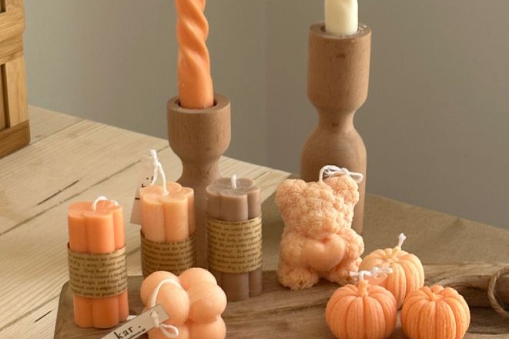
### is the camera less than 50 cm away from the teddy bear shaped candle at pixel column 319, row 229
nope

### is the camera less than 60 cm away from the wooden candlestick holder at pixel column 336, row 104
nope

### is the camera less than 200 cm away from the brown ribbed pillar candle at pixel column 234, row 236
yep

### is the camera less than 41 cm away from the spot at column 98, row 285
nope

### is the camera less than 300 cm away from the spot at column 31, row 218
yep

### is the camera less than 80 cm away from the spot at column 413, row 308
nope

